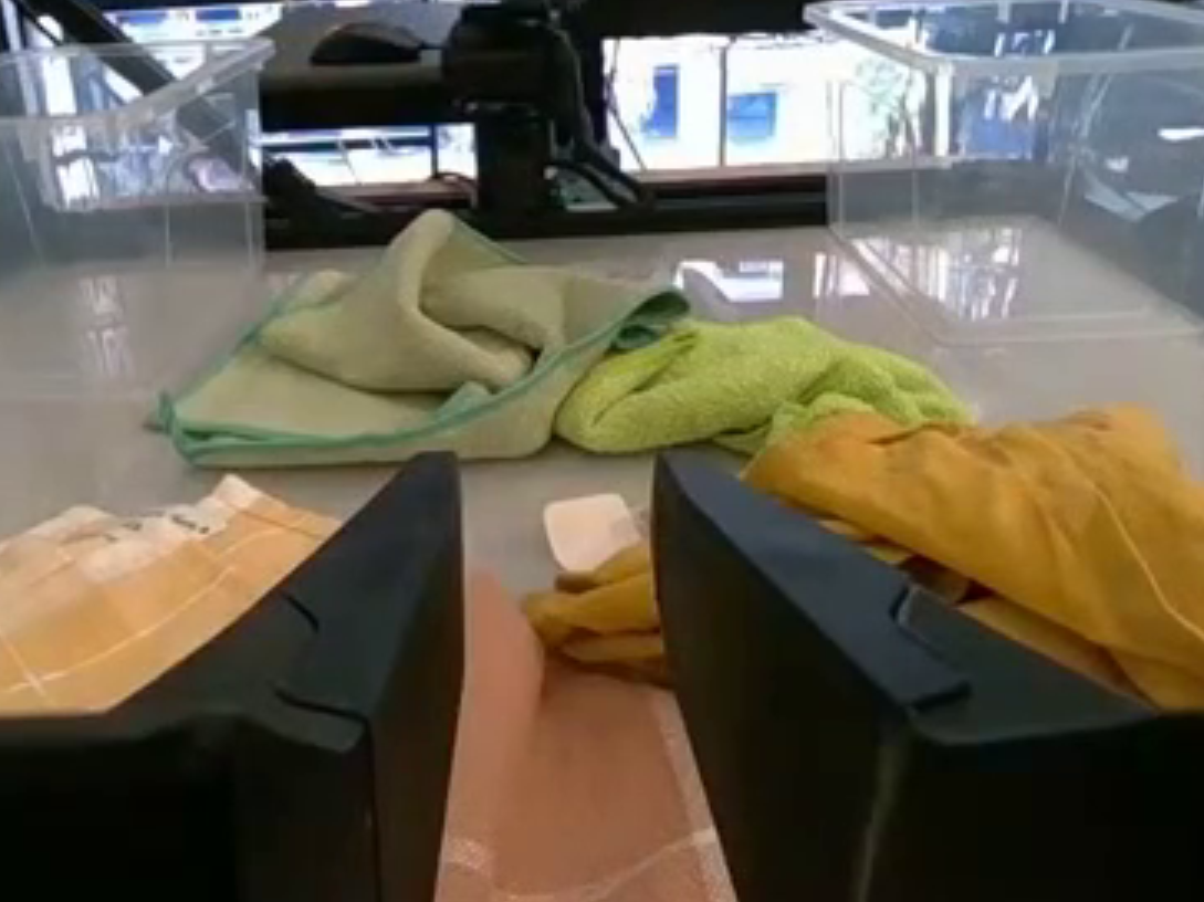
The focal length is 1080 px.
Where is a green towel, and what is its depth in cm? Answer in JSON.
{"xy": [724, 386], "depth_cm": 45.2}
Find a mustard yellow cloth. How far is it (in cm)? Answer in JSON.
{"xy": [1049, 522], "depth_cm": 27.7}
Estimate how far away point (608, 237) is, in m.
0.760
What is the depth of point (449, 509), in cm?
9.1
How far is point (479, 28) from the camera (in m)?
0.698
